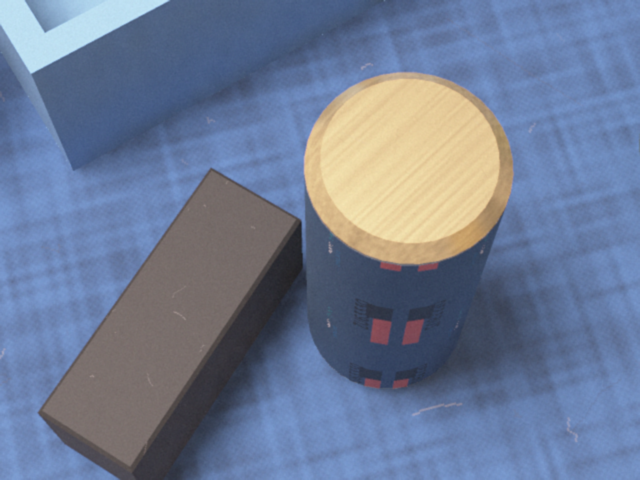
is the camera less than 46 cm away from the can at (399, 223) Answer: Yep
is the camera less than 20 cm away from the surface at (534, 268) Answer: Nope
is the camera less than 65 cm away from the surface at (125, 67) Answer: Yep
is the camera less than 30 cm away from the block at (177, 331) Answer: Nope
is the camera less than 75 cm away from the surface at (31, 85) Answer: Yep
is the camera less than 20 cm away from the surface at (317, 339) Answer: Nope
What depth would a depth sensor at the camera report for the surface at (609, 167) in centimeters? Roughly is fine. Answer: 48 cm
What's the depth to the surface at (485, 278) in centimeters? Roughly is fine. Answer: 46 cm
